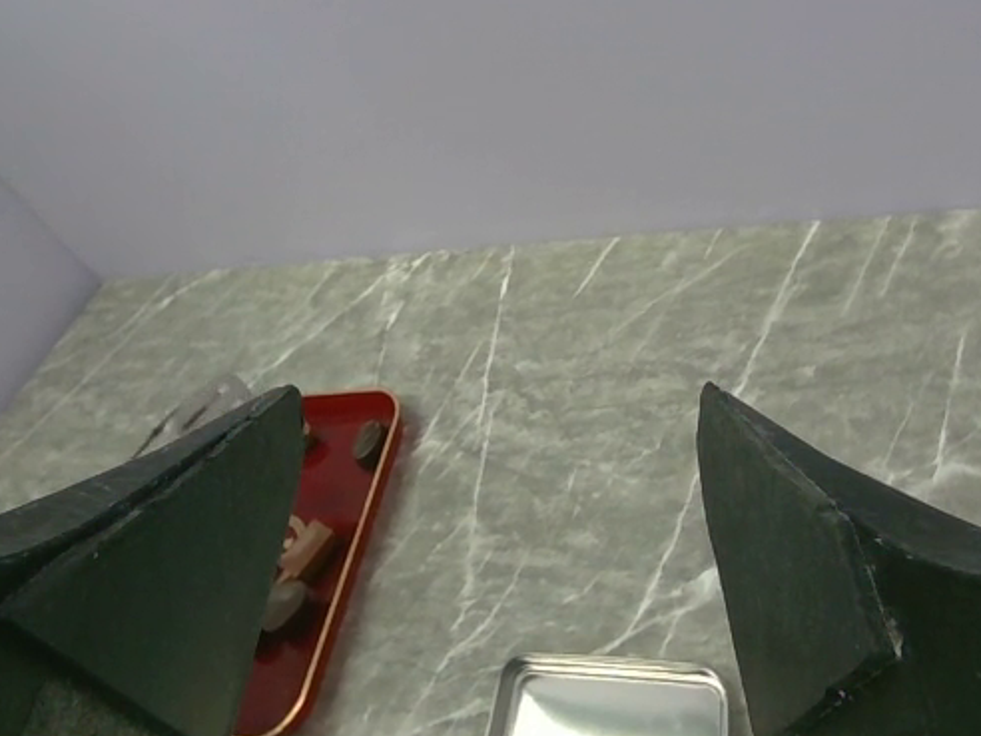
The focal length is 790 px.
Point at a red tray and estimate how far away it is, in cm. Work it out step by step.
Pixel: (337, 495)
Edge pixels: (286, 733), (358, 391)
Span in pixels = √((358 − 286)² + (733 − 391)²) = 349 px
Actual span ≈ 23.5 cm
Depth = focal length × actual span ÷ span in pixels = 790 × 23.5 ÷ 349 = 53.2 cm
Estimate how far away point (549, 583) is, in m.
0.447
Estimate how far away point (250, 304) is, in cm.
75.5
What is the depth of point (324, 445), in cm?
58.8
